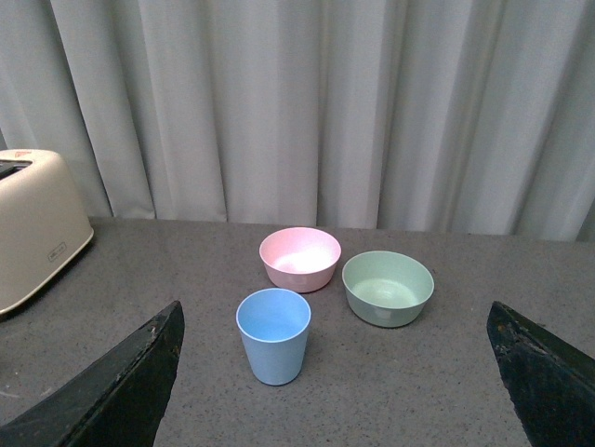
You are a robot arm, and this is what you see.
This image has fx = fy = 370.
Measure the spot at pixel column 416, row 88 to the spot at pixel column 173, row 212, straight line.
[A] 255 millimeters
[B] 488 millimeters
[B]
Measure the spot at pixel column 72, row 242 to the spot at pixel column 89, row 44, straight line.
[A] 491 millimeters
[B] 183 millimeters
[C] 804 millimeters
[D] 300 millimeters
[D]
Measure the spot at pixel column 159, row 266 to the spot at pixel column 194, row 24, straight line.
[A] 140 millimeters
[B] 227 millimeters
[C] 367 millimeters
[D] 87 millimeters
[C]
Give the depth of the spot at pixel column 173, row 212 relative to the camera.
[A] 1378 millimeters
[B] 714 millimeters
[B]
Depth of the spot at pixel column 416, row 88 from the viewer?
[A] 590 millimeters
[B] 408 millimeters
[A]
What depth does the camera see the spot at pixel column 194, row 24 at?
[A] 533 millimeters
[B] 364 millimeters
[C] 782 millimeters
[A]
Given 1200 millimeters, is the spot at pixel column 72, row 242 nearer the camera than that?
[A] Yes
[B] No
[A]
